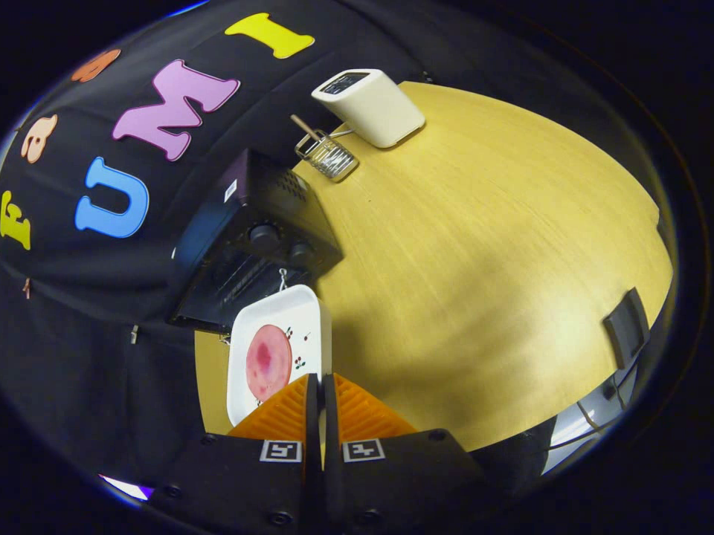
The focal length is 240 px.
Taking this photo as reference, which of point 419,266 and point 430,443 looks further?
point 419,266

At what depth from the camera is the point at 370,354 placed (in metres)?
0.297

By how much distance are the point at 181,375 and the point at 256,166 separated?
94.1 cm

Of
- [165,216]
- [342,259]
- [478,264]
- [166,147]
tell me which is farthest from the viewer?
[165,216]

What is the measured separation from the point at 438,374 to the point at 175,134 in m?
0.910

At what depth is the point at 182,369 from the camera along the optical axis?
716 millimetres

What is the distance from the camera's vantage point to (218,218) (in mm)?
275

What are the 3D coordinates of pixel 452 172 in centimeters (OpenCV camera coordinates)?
(14.7, -16.3, 32.1)

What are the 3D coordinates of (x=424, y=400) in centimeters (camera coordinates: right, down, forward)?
(8.3, 17.0, 23.2)

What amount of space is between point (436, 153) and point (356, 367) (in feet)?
1.297

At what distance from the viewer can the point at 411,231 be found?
33.1cm

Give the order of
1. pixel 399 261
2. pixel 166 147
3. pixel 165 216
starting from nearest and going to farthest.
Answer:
1. pixel 399 261
2. pixel 166 147
3. pixel 165 216

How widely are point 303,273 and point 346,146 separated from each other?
0.379 m

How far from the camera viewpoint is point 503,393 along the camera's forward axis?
0.607 feet

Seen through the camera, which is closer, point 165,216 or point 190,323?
point 190,323

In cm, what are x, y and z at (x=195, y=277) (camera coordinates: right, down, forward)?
(-22.4, 1.4, 28.6)

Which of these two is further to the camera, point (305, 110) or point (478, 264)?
point (305, 110)

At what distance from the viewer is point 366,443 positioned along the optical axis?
0.211 feet

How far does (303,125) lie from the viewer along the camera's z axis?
443mm

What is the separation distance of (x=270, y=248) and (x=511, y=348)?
0.308m

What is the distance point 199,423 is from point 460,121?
131.0cm

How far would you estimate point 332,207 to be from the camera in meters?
0.455

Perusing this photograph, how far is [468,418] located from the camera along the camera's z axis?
19.3cm
